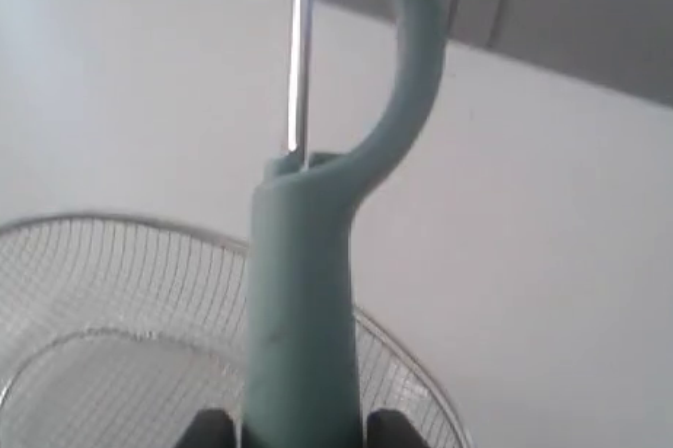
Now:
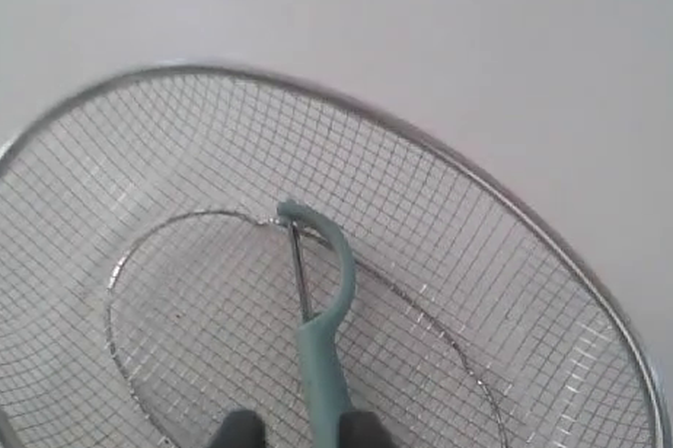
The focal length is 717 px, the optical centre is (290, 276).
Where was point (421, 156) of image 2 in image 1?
hidden
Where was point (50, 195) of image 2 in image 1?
out of view
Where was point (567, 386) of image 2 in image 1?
hidden
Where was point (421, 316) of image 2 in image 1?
hidden
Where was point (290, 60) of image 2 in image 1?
[156, 200]
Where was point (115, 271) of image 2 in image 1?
[3, 392]
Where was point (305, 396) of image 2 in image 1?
out of view
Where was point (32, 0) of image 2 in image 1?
out of view
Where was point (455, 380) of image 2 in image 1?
out of view
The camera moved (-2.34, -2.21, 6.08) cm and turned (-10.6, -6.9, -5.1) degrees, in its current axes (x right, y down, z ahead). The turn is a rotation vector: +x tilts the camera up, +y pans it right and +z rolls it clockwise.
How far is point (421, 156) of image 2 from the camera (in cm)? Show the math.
Same point in image 1: hidden, so can't triangulate
Depth: about 32.7 cm
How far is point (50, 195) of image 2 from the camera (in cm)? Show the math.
Same point in image 1: out of view, so can't triangulate
Depth: about 35.5 cm
